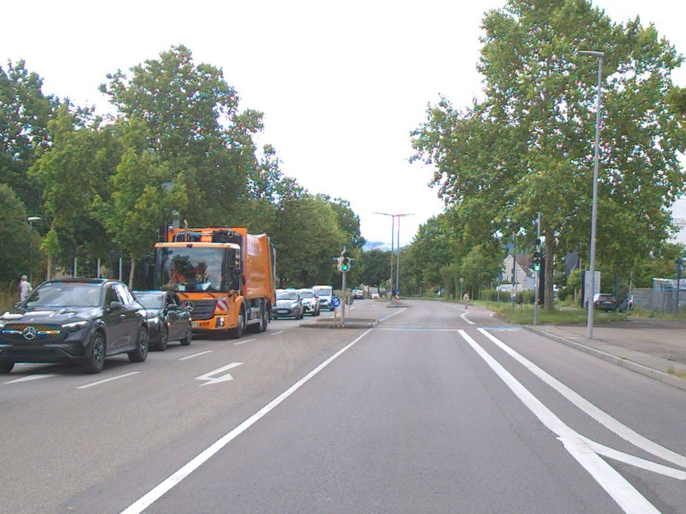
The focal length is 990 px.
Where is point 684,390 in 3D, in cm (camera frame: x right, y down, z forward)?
(517, 193, 1467)

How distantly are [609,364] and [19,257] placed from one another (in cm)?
3067

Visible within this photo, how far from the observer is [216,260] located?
103 feet

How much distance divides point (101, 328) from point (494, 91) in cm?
3625

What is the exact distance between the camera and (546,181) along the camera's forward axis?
44.7 metres

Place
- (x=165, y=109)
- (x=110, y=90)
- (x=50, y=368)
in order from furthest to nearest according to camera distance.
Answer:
(x=110, y=90) > (x=165, y=109) > (x=50, y=368)

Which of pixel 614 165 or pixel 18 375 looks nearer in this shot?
pixel 18 375

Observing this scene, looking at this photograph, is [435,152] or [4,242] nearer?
[4,242]

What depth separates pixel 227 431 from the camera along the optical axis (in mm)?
10391

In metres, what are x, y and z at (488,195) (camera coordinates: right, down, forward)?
(7.27, -2.94, 49.50)

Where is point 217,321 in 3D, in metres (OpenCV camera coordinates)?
(-3.69, 1.81, 29.59)

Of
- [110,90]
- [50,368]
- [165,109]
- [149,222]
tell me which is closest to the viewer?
[50,368]

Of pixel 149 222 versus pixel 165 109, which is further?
pixel 165 109

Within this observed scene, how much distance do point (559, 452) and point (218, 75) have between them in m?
65.2

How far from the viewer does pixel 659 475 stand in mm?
7877

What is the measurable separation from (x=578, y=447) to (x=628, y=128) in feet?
130

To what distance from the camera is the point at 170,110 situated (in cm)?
6551

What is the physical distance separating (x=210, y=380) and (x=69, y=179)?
15.7m

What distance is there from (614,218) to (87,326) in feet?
115

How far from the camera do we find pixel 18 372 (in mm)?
18172

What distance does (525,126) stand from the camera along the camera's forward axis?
49.6 m

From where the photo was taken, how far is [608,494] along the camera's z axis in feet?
23.6

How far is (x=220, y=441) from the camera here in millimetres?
9706
